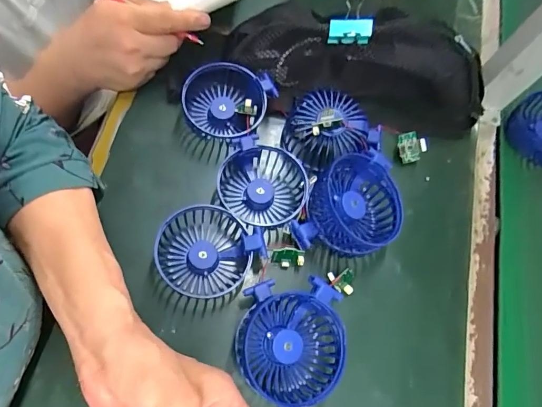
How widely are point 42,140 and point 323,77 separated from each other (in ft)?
1.02

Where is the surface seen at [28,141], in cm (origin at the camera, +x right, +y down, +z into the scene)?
(-19.0, -4.8, 28.5)

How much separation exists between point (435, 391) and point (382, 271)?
11.6 cm

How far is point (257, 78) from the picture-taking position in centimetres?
43.7

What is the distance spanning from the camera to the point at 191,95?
0.44 m

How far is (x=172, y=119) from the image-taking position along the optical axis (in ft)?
1.46

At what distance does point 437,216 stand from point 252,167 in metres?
0.20

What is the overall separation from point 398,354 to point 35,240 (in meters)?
0.33

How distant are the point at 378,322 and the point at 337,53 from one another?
285 millimetres

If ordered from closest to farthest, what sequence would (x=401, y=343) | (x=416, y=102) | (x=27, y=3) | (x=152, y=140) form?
(x=401, y=343) < (x=152, y=140) < (x=416, y=102) < (x=27, y=3)

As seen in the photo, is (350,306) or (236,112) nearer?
(350,306)

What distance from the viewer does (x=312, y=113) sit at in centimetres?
43.8

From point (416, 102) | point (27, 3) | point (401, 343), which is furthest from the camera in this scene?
point (27, 3)

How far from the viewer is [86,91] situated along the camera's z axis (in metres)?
0.43

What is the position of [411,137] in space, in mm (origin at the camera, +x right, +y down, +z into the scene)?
(147, -67, 456)

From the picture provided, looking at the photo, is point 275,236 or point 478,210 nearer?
point 275,236

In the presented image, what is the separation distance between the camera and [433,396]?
362mm

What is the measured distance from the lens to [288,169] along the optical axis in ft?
1.42

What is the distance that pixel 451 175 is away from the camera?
0.46 m

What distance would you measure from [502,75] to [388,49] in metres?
0.13

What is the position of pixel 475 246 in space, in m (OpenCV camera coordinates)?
(0.206, 0.048, 0.435)

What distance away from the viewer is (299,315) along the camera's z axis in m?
0.34

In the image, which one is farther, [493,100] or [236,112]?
[493,100]
